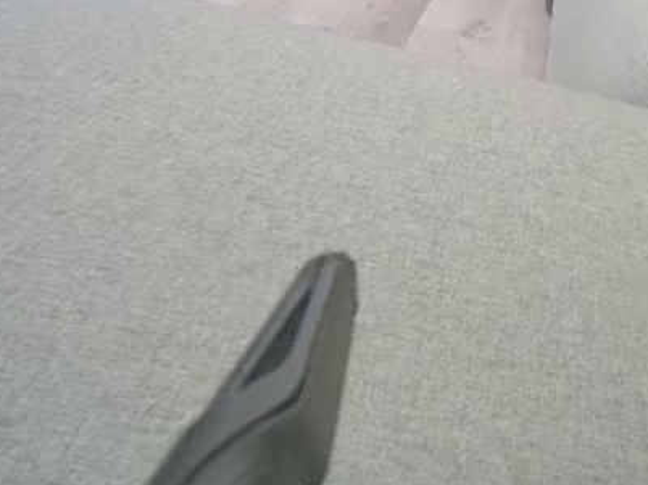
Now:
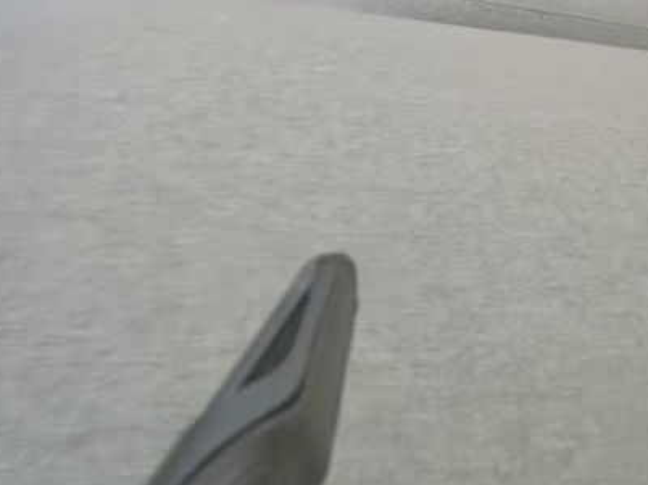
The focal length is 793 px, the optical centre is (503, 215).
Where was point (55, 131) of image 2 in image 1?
[453, 162]
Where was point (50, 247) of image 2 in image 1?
[461, 236]
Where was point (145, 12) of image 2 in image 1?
[497, 86]
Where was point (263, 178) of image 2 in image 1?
[591, 217]
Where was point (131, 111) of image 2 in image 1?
[500, 157]
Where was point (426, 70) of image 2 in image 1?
out of view
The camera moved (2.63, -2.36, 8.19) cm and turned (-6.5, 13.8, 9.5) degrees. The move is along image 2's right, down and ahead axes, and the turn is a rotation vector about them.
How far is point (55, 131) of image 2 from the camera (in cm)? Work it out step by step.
Match in image 1: (453, 162)
Lens distortion: small
Without the rotation = (453, 162) rotated by (6.5, -13.8, -9.5) degrees = (236, 92)
Shift in x = 236 - 55 = 181 px
Pixels from centre = 236 - 503 = -267 px
Depth = (focal length · move right - pixels from centre · move ahead) / shift = (793 · 2.63 - (-267) · 8.19) / 181 = (2085.59 - (-2186.73)) / 181 = 4272.32 / 181 = 23.6 cm
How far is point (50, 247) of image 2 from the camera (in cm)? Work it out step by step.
Match in image 1: (461, 236)
Lens distortion: small
Without the rotation = (461, 236) rotated by (6.5, -13.8, -9.5) degrees = (260, 168)
Shift in x = 260 - 50 = 210 px
Pixels from centre = 260 - 503 = -243 px
Depth = (focal length · move right - pixels from centre · move ahead) / shift = (793 · 2.63 - (-243) · 8.19) / 210 = (2085.59 - (-1990.17)) / 210 = 4075.76 / 210 = 19.4 cm
